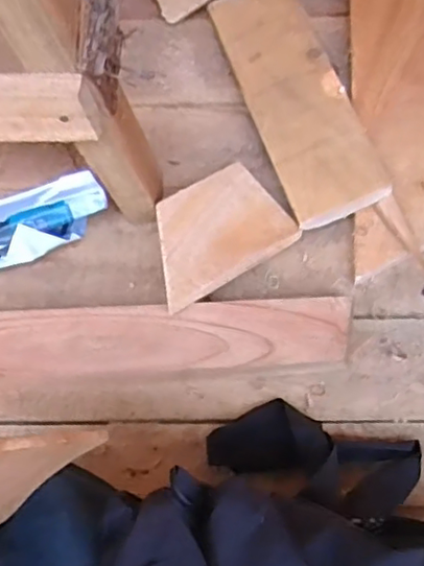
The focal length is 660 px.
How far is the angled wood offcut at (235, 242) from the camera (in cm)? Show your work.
Opposite edges: (168, 310), (301, 230)
Physical size ≈ 13.6 cm
Size in the image = √((301 − 168)² + (310 − 230)²) = 155 px
Distance from the camera = focal length × physical size / size in the image = 660 × 13.6 / 155 = 57.9 cm
